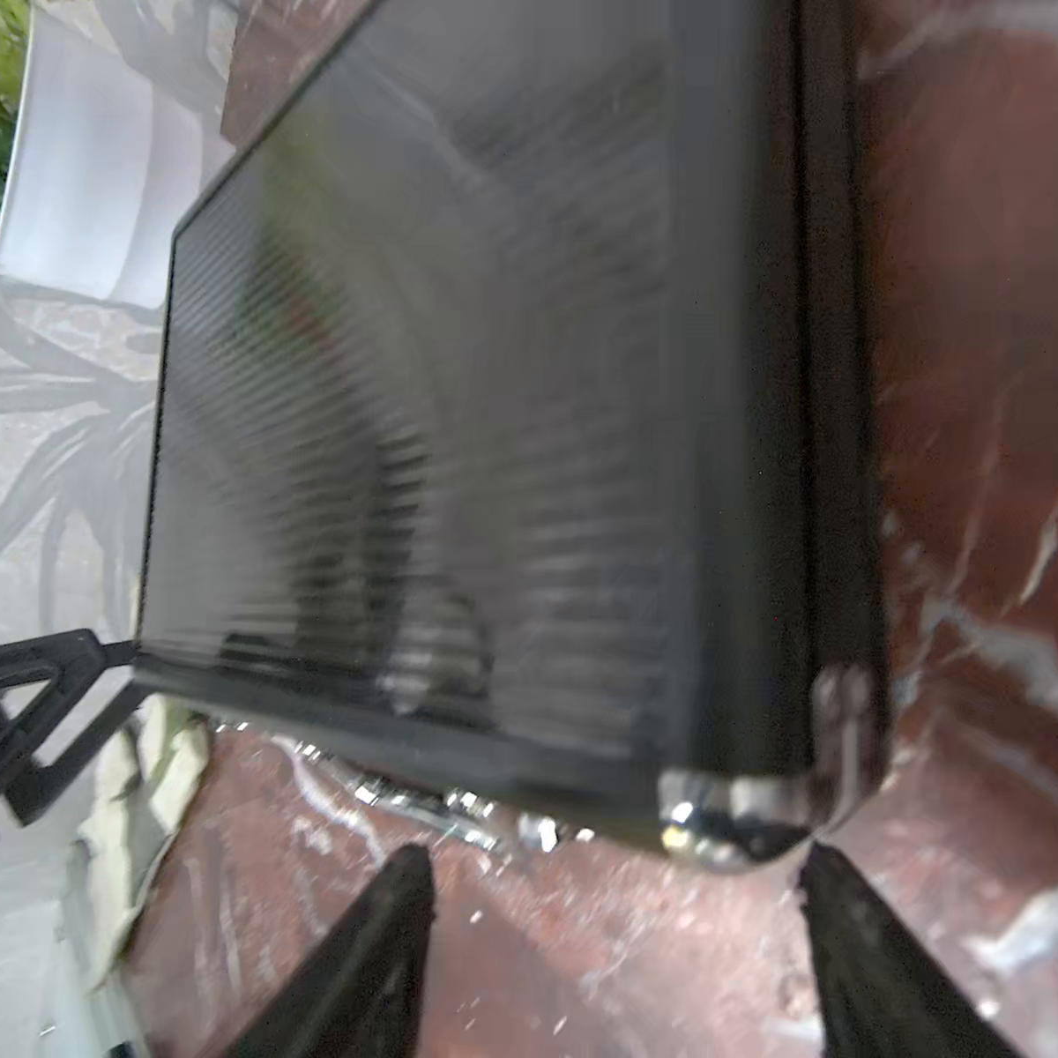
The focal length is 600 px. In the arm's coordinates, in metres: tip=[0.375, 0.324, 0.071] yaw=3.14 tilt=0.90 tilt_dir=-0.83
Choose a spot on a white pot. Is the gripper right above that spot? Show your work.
White pot: at (115, 152)
Spot straight below the gripper: (776, 797)
Gap right in the image ≈ -0.300 m
Gap up in the image ≈ 0.258 m
Image right, in the arm's axes = (cos(yaw), sin(yaw)) = (cos(3.14), sin(3.14)) = (-1.000, 0.002)
Image up, in the arm's axes = (-sin(yaw), cos(yaw)) = (-0.002, -1.000)
Move = gap right × image right + gap up × image up = -0.300 × (-1.000, 0.002) + 0.258 × (-0.002, -1.000) = (0.299, -0.259) m
Goal = tip + move = (0.375, 0.324) + (0.299, -0.259) = (0.674, 0.065) m
Distance to move = √(0.299² + (-0.259)²) = 0.396 m
Lined up (within 0.02 m)? 0.396 ≥ 0.02, so no
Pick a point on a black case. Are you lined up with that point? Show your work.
Black case: at (515, 512)
Spot straight below the gripper: (776, 797)
Gap right in the image ≈ -0.017 m
Gap up in the image ≈ 0.055 m
Image right, in the arm's axes = (cos(yaw), sin(yaw)) = (cos(3.14), sin(3.14)) = (-1.000, 0.002)
Image up, in the arm's axes = (-sin(yaw), cos(yaw)) = (-0.002, -1.000)
Move = gap right × image right + gap up × image up = -0.017 × (-1.000, 0.002) + 0.055 × (-0.002, -1.000) = (0.017, -0.055) m
Goal = tip + move = (0.375, 0.324) + (0.017, -0.055) = (0.392, 0.269) m
Distance to move = √(0.017² + (-0.055)²) = 0.058 m
Lined up (within 0.02 m)? 0.058 ≥ 0.02, so no
